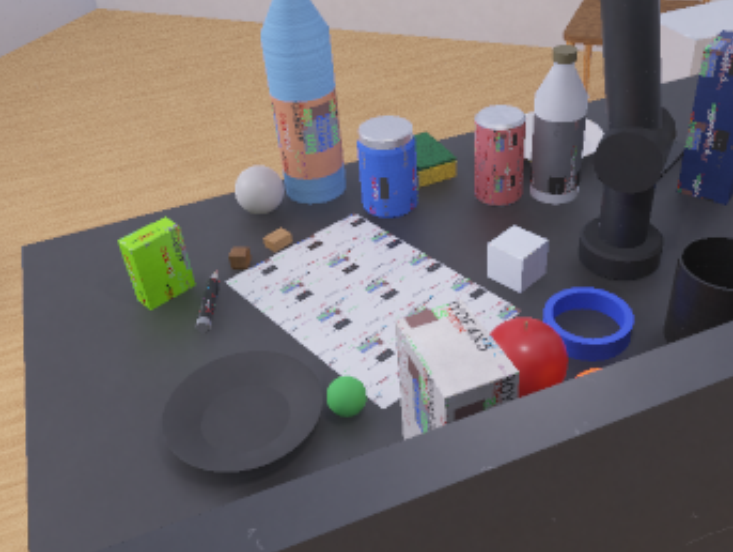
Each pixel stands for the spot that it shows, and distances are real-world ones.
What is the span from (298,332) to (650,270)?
41.6 centimetres

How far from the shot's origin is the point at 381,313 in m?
0.875

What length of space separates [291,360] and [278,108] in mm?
371

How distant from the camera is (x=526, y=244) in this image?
87.3 cm

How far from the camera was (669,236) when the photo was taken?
37.29 inches

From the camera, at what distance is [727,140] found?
943 mm

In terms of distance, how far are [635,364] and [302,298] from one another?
68.7cm

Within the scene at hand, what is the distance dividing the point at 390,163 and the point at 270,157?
78.45 inches

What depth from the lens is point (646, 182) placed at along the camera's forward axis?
2.635 ft

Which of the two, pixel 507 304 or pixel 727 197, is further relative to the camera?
pixel 727 197

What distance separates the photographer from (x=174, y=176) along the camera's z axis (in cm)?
284.0

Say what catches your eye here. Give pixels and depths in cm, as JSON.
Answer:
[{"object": "block", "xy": [518, 257], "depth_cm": 85.6}, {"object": "box", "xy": [725, 114], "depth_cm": 92.8}, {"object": "sponge", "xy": [432, 161], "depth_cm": 107.7}]

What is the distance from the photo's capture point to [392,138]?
37.73 inches

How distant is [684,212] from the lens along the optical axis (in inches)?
38.78

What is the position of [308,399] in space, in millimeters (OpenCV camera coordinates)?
(-57, 122, 759)

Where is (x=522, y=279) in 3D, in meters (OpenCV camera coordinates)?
(0.180, 0.003, 0.871)
